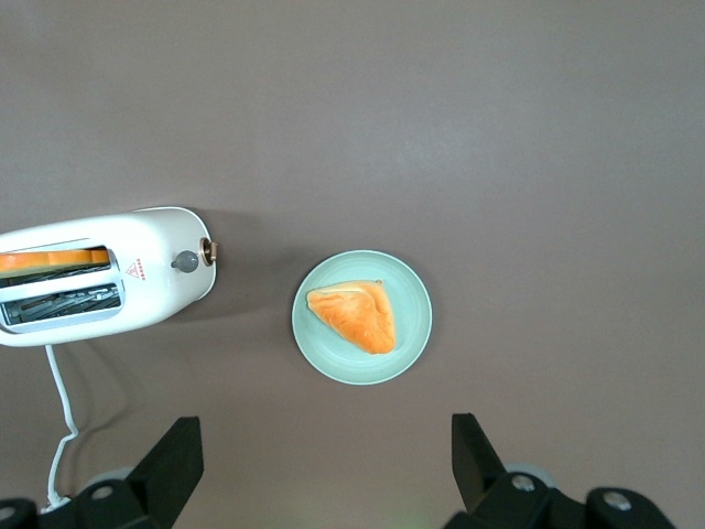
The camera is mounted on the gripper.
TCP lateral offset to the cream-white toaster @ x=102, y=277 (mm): left: 266
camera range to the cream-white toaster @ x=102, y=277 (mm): 454
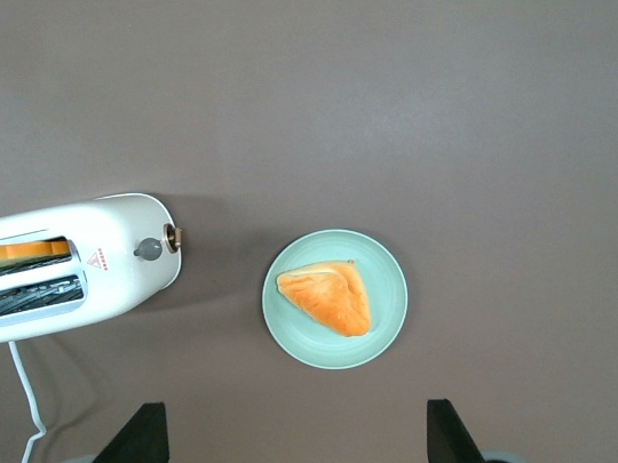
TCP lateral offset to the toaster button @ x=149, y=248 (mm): left: 181
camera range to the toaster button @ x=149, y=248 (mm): 462
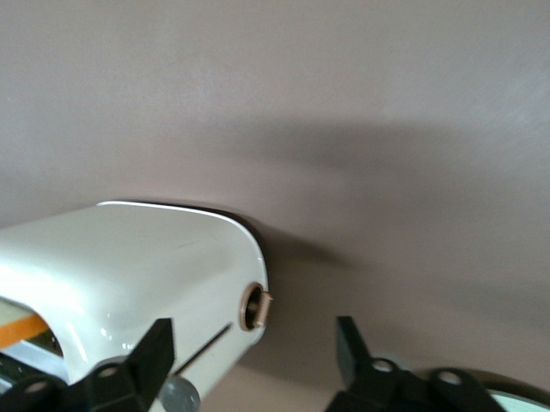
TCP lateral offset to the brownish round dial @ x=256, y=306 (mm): left: 9
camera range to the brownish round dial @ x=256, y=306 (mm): 272
